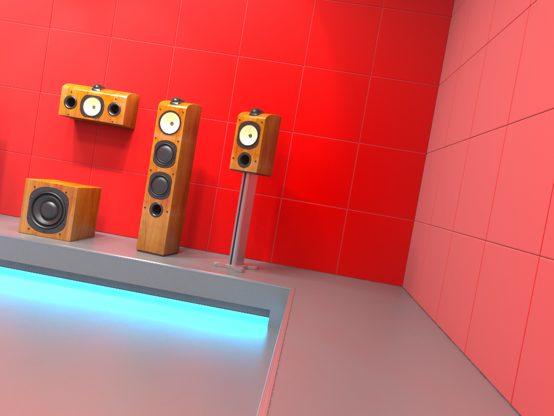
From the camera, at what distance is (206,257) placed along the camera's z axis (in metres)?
3.43

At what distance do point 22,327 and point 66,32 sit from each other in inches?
97.8

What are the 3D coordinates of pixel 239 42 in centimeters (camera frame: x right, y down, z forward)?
(-28, -124, 361)

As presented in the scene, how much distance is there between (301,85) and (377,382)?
2.50 m

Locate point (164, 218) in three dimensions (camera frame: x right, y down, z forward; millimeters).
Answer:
(-741, 66, 3151)

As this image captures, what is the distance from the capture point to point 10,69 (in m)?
3.77

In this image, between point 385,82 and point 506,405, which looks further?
point 385,82

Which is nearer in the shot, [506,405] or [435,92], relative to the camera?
[506,405]

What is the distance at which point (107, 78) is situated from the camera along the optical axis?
3.70 m

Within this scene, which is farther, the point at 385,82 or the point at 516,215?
the point at 385,82

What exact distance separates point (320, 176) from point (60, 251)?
6.04 feet

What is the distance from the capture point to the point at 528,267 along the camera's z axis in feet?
5.31

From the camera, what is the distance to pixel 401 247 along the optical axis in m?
3.56

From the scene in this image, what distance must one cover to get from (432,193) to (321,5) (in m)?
1.62

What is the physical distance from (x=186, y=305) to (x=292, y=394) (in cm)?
176

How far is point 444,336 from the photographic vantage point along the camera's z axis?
7.63ft

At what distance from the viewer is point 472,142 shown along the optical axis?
2479 millimetres

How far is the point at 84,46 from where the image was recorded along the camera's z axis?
3713mm

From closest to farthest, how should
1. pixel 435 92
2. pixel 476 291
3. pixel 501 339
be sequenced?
1. pixel 501 339
2. pixel 476 291
3. pixel 435 92

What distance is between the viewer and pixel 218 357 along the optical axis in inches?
88.3

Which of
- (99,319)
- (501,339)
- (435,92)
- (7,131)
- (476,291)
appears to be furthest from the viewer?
(7,131)

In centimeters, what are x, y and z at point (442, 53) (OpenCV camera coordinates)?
(120, -112, 349)

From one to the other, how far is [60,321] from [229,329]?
2.86 feet
